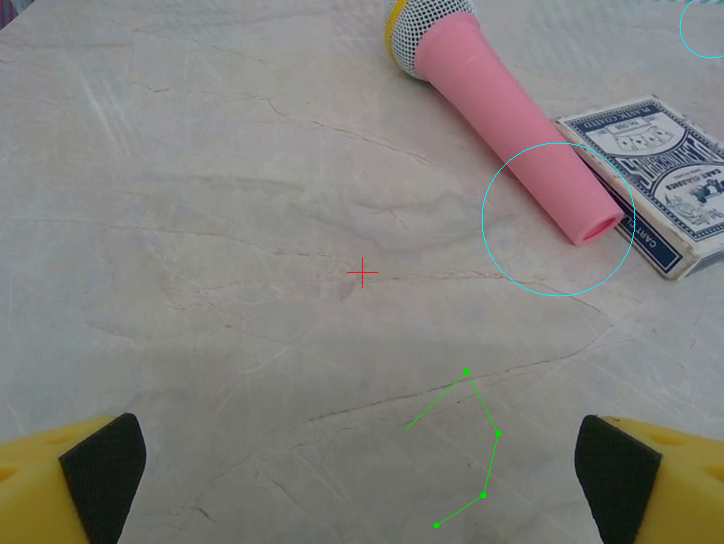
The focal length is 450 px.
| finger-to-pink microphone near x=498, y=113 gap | 17.0 cm |
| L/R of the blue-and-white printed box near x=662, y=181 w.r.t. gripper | right |
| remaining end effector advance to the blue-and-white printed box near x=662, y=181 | 11.8 cm |
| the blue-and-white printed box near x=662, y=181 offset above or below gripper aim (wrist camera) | 2.5 cm up |
